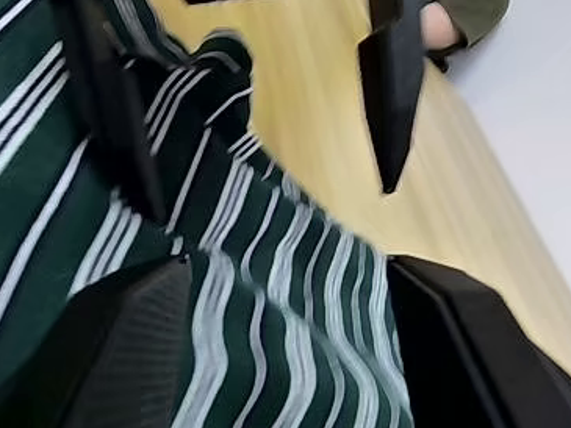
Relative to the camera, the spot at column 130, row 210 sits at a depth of 6 in.
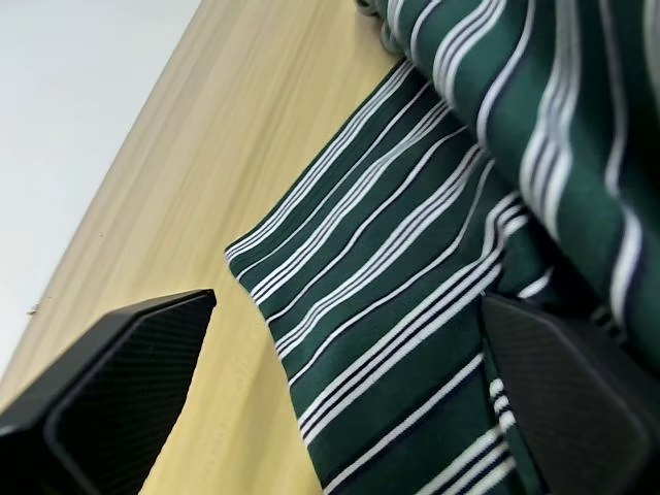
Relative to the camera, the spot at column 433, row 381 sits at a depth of 4 in.
